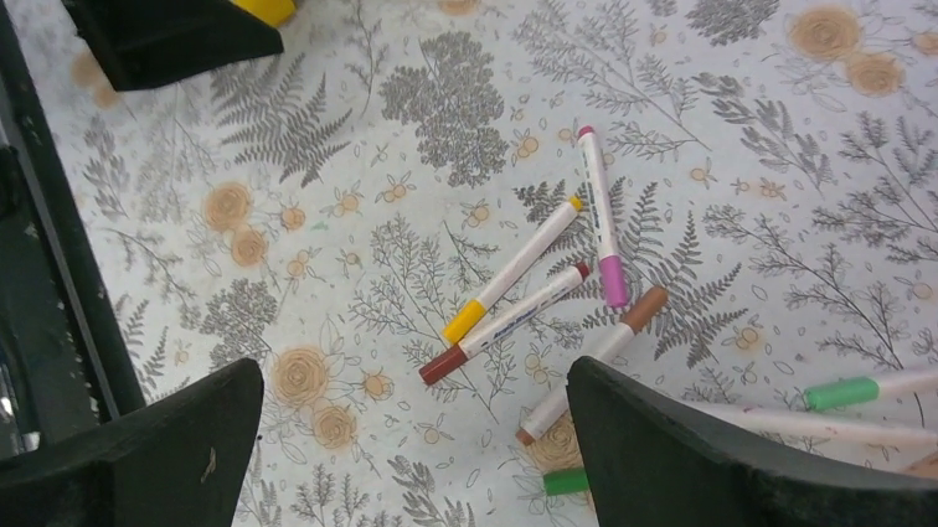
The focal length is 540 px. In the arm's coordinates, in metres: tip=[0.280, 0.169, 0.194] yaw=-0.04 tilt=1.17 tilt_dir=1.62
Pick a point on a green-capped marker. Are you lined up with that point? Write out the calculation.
Green-capped marker: at (851, 391)
Going straight down, the gripper lands at: (481, 420)
Offset right in the picture ≈ 0.200 m
Offset up in the picture ≈ 0.010 m
Picture right, in the arm's axes = (cos(yaw), sin(yaw)) = (cos(-0.04), sin(-0.04)) = (0.999, -0.040)
Picture up, in the arm's axes = (-sin(yaw), cos(yaw)) = (0.040, 0.999)
Move = offset right × picture right + offset up × picture up = 0.200 × (0.999, -0.040) + 0.010 × (0.040, 0.999) = (0.200, 0.002) m
Target = tip + move = (0.280, 0.169) + (0.200, 0.002) = (0.480, 0.171) m
Distance to move = √(0.200² + 0.002²) = 0.200 m
Lined up (within 0.02 m)? 0.200 ≥ 0.02, so no
